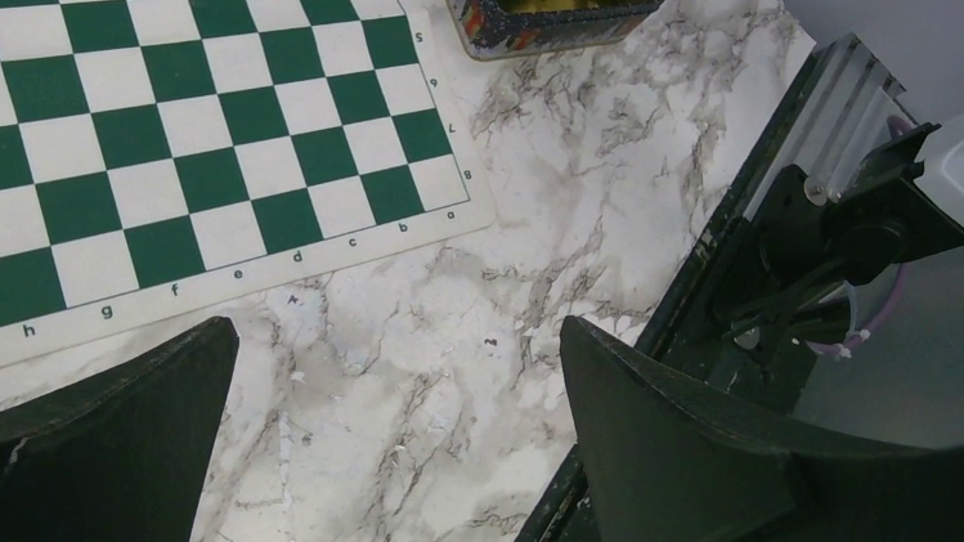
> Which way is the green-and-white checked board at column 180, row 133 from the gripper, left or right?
left
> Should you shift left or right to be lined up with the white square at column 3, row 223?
left
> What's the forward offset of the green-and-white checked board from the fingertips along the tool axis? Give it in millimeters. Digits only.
201
